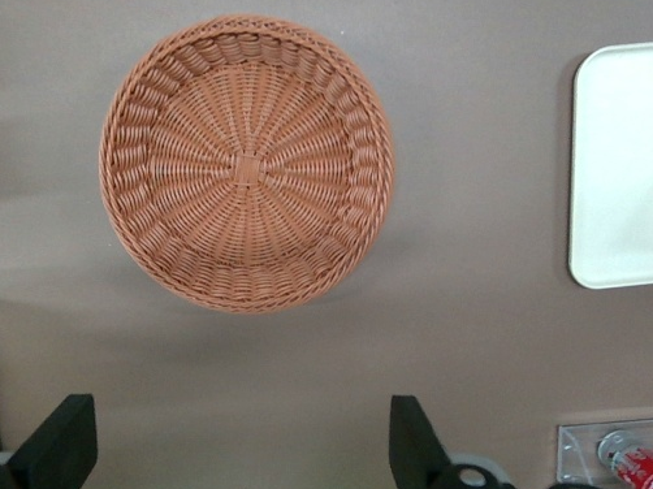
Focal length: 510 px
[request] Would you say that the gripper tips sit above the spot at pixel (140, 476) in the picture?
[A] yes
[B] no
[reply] [A] yes
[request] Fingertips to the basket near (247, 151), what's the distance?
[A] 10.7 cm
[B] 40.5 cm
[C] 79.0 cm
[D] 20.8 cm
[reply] [B] 40.5 cm
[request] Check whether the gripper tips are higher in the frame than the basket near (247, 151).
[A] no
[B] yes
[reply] [A] no
